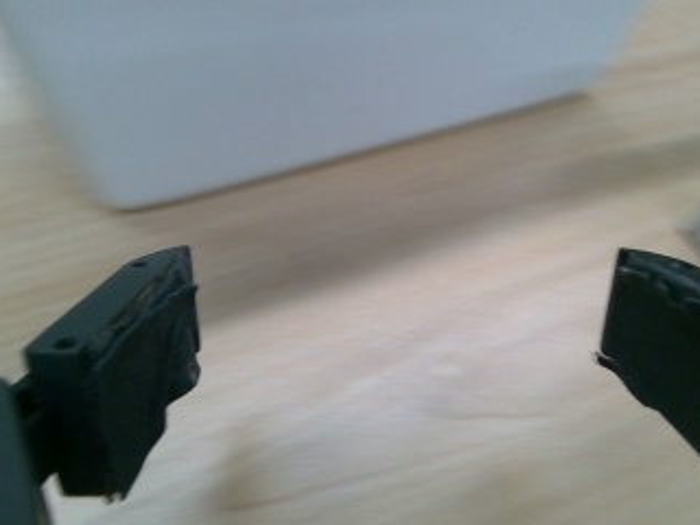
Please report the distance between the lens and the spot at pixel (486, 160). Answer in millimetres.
About 186 mm
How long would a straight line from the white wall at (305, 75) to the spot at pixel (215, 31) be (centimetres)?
About 3.0 cm
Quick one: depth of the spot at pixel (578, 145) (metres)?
About 0.193 m
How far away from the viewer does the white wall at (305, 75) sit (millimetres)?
About 143 mm
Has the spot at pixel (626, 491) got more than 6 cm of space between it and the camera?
Yes
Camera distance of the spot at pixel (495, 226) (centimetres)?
About 16.5 cm
